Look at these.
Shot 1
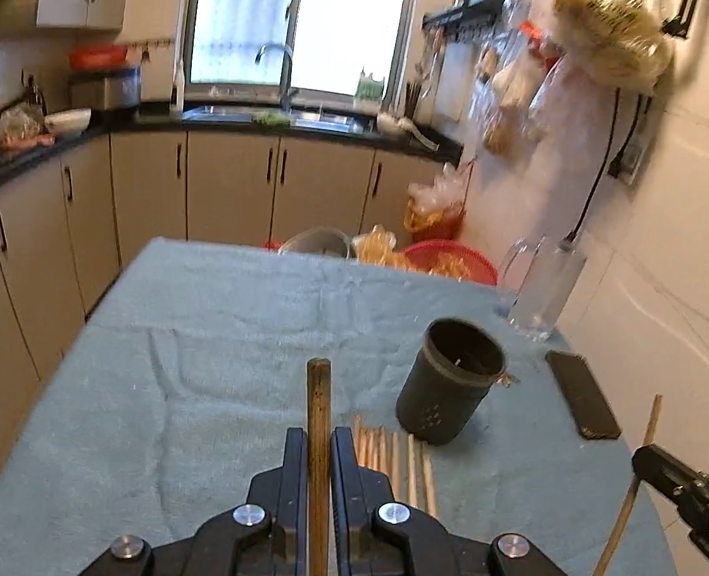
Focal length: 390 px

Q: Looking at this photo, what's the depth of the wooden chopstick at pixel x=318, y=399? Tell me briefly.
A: Estimated at 11.2 cm.
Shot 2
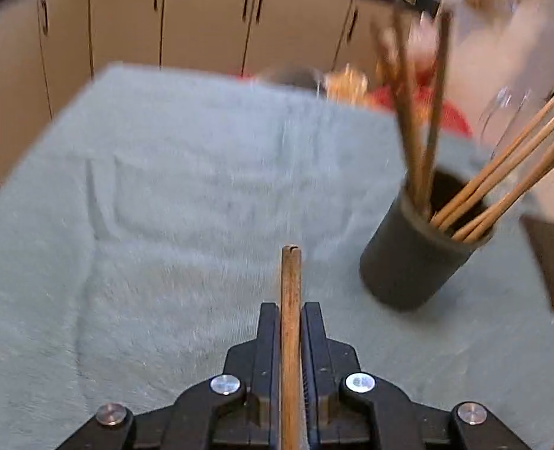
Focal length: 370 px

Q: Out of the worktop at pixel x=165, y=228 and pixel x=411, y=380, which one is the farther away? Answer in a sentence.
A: The worktop at pixel x=165, y=228, it's more distant.
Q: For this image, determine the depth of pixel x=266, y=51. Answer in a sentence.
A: It's about 136.6 cm away.
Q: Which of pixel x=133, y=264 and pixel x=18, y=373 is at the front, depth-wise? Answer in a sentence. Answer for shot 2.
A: Pixel x=18, y=373 is in front.
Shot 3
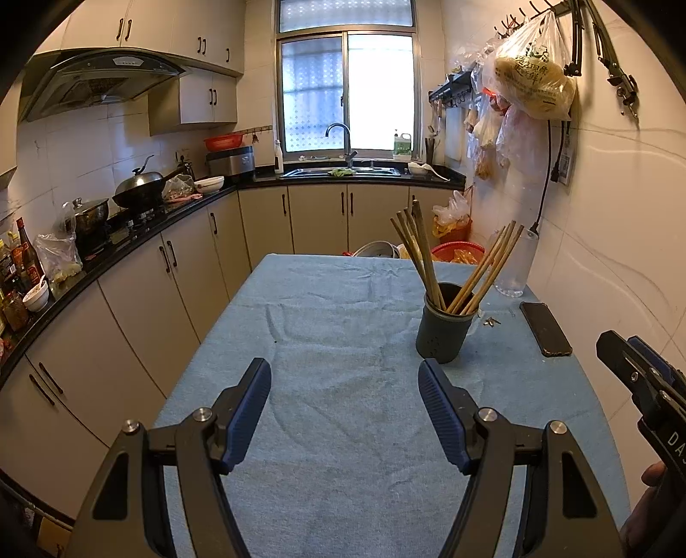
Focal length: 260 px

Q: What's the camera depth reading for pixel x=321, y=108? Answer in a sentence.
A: I'd estimate 176.7 cm.
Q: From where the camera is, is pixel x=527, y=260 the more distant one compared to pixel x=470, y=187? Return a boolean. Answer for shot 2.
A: true
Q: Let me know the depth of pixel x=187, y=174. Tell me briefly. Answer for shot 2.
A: 36.1 cm from the camera.
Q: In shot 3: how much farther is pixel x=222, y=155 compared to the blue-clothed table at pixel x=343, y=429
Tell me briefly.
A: Roughly 107.7 cm.
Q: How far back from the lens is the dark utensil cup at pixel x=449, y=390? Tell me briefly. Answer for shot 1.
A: Roughly 31.8 cm from the viewpoint.
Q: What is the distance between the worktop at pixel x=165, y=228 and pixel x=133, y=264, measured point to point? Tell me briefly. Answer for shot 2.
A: Around 4.6 cm, point to point.
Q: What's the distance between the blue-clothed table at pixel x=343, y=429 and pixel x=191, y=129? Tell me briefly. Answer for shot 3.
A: Roughly 212.0 cm in a straight line.
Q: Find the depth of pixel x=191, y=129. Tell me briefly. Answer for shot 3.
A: Roughly 143.0 cm from the viewpoint.
